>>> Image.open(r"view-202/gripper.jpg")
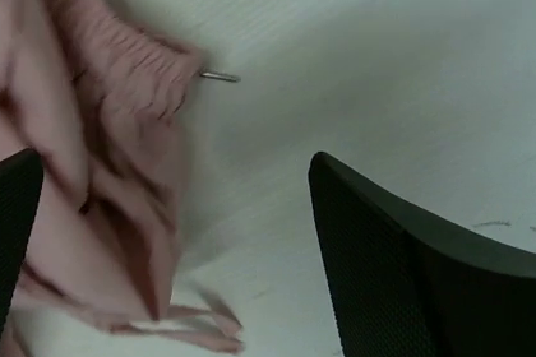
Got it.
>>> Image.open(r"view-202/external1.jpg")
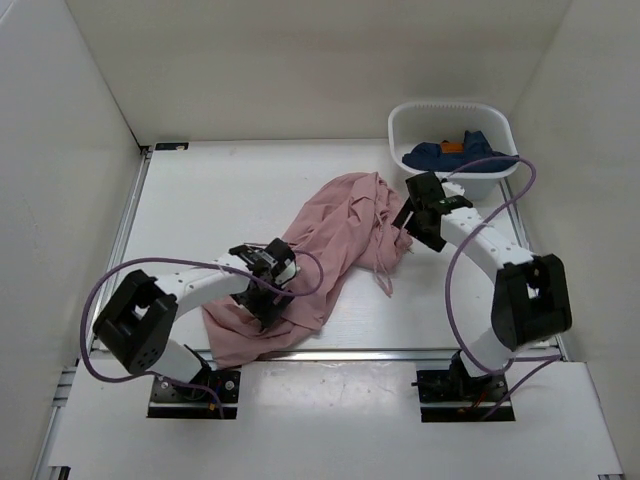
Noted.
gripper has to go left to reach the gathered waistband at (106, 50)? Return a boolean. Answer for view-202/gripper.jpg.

True

